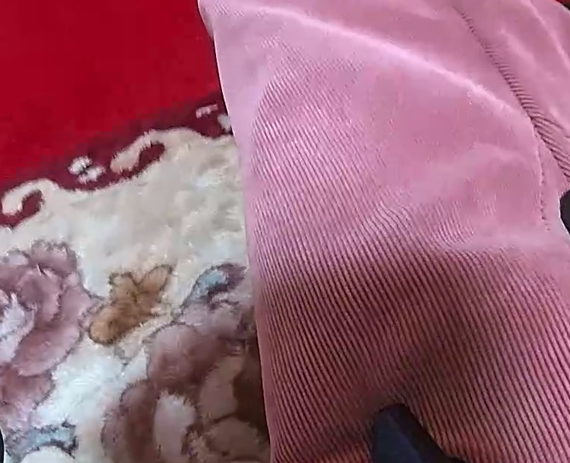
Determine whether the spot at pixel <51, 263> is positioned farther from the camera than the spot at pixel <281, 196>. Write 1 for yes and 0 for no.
1
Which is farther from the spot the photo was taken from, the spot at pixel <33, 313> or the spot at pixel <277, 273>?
The spot at pixel <33, 313>.
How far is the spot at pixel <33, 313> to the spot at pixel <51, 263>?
3.5 centimeters.
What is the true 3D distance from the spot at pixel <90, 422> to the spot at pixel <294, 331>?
11.8 centimeters.
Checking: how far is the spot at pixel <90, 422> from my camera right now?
18.2 centimeters.
